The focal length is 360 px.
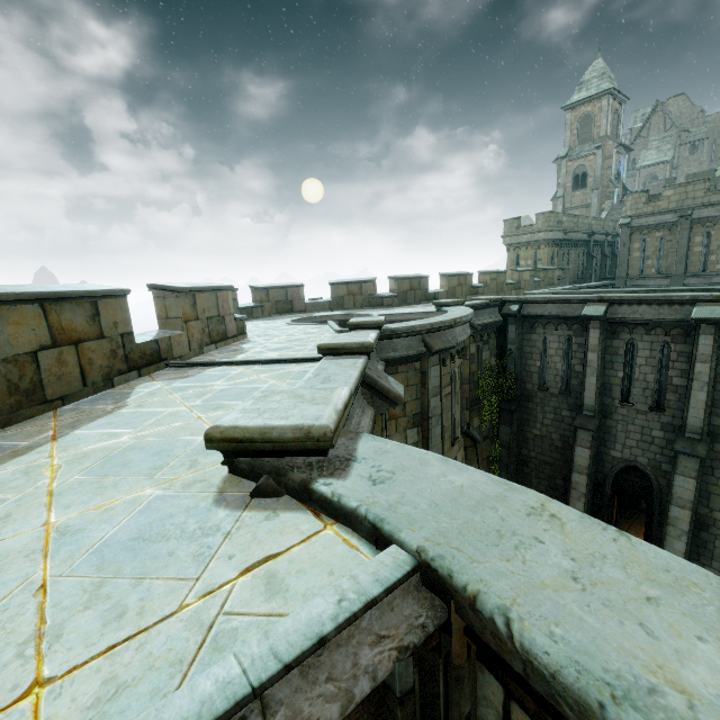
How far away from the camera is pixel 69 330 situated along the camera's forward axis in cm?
477

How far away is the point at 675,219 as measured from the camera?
2330 centimetres

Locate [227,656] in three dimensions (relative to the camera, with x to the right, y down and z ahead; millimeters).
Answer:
(-453, 1015, 1232)

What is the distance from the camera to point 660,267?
2448 cm

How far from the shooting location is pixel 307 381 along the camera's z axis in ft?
14.6

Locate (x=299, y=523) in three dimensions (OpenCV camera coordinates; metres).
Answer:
(-0.34, 0.93, 2.04)

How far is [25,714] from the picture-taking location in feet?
3.87

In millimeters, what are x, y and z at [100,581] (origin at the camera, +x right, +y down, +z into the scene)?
(-1239, 1057, 1721)

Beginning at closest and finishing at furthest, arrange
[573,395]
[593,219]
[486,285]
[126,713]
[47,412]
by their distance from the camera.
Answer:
[126,713]
[47,412]
[573,395]
[486,285]
[593,219]

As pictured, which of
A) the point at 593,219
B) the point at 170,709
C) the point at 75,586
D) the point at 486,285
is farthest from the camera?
the point at 593,219

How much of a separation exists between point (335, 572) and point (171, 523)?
3.57ft

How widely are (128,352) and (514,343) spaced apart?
608 inches

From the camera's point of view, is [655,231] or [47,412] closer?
[47,412]

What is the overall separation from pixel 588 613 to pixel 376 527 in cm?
90

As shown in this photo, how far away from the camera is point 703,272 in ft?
74.6

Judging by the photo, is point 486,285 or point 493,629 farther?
point 486,285

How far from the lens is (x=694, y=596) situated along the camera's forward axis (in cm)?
129

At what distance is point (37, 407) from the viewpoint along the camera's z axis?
4.33 meters

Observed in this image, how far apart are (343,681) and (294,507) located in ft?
3.26

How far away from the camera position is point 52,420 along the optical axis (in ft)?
13.6

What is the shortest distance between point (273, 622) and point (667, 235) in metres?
32.0

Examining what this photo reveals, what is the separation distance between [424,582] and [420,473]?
28.1 inches
